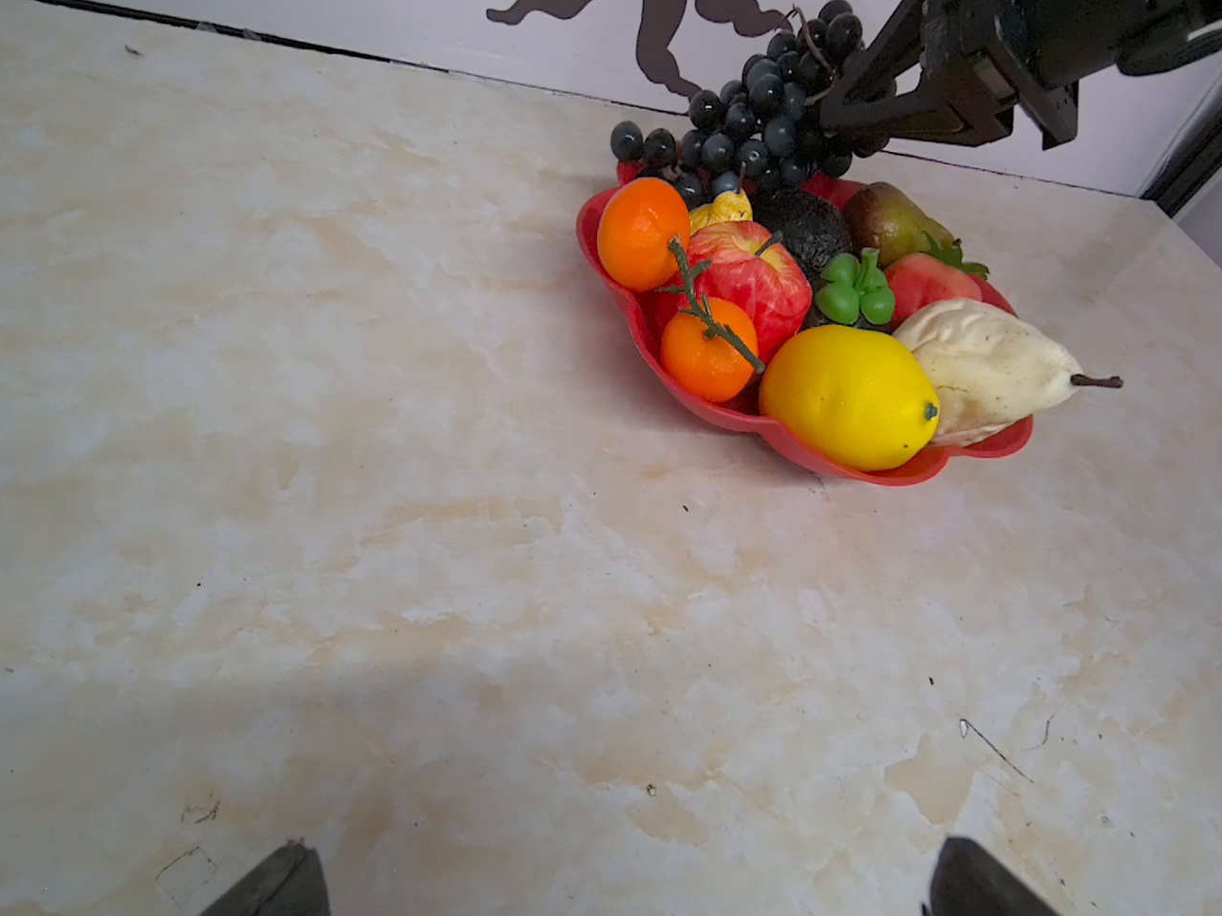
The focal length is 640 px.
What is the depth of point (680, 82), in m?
0.537
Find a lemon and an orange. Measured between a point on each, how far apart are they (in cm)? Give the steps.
Lemon: at (847, 389), depth ~ 26.8 cm
Orange: at (644, 215), depth ~ 27.6 cm
Difference in the image plane ~ 11.1 cm
Depth difference = 27.6 - 26.8 = 0.8 cm
Straight-line distance = sqrt(difference in the image plane**2 + depth difference**2) = sqrt(11.1**2 + 0.8**2) = 11.1 cm
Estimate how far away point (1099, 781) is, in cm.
27.4
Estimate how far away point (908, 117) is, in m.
0.295
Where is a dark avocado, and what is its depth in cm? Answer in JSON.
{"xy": [821, 223], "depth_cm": 36.5}
